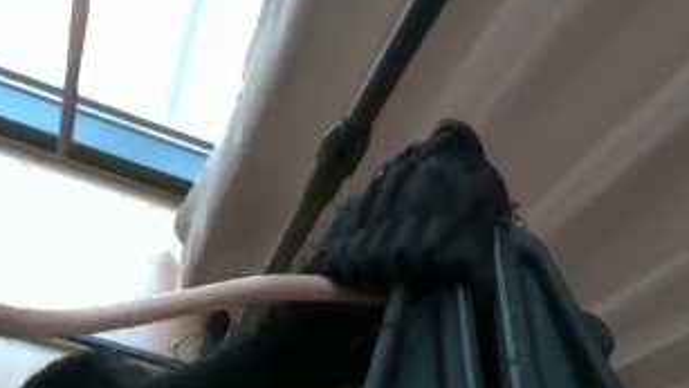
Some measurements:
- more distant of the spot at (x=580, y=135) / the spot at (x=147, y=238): The spot at (x=147, y=238).
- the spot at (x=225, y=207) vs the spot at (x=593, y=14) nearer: The spot at (x=593, y=14).
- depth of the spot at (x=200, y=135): 55.0in.
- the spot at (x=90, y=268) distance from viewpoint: 47.5in.
